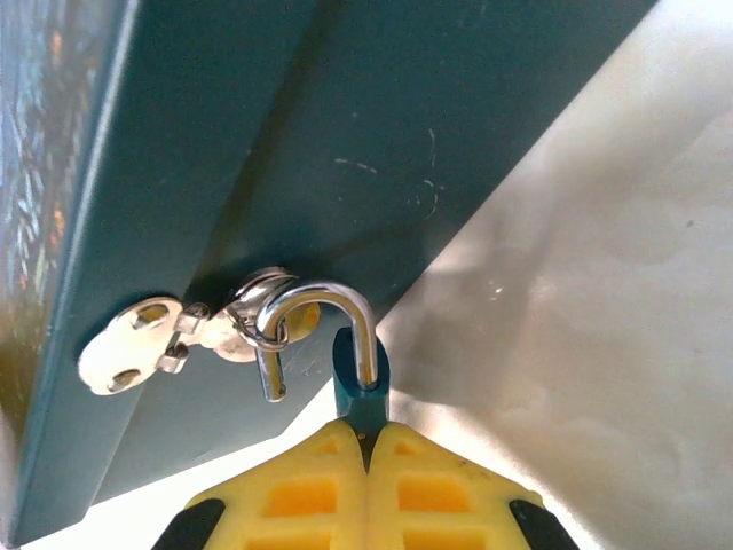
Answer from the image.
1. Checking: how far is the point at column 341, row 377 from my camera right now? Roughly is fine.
4 inches
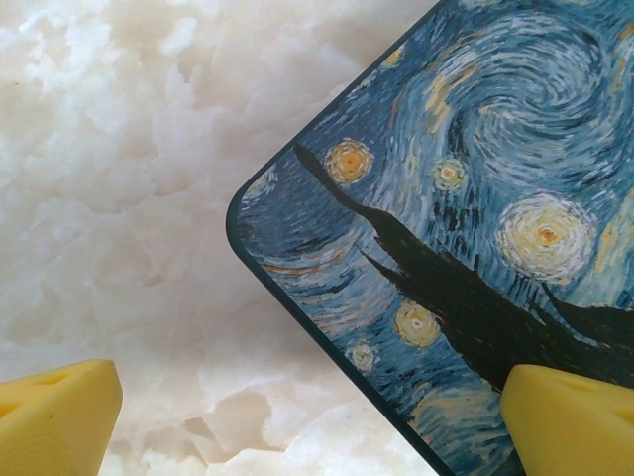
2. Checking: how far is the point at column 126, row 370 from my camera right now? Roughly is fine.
7 inches
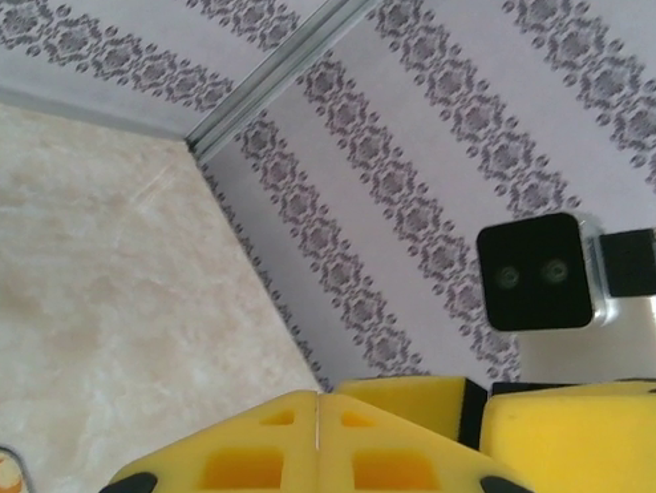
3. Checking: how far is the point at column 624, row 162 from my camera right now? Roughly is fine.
23 inches
